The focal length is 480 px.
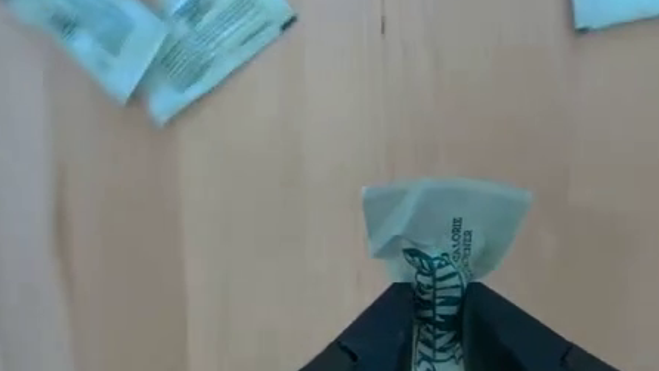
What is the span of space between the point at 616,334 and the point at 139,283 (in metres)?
0.181

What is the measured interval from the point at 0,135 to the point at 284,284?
0.121 m

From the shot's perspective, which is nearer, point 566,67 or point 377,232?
point 377,232

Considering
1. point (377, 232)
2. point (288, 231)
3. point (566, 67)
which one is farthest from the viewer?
point (288, 231)

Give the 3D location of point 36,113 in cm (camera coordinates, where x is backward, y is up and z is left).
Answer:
(-19.1, 2.6, 10.8)

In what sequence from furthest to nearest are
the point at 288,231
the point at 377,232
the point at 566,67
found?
the point at 288,231, the point at 566,67, the point at 377,232

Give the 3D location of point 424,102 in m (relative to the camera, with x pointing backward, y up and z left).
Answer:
(-0.165, 0.028, -0.033)

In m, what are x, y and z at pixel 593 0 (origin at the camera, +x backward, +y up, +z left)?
(-0.152, 0.060, -0.086)

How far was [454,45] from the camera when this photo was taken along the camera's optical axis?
16.1 centimetres

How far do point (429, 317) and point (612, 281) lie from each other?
0.329 feet

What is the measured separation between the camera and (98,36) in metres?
0.181

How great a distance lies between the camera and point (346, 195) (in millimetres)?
173

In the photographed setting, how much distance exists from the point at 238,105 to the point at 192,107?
0.056 ft

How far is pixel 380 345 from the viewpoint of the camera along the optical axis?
7.2 cm

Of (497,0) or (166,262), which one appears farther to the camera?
(166,262)

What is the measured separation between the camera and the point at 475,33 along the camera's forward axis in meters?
0.160

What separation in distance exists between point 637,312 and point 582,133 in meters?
0.067

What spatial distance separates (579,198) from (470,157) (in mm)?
41

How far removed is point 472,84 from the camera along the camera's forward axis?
16.1 centimetres

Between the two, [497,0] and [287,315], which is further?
[287,315]

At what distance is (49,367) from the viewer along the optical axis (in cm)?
20.2

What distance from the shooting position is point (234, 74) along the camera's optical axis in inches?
6.93

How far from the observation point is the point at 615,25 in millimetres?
151
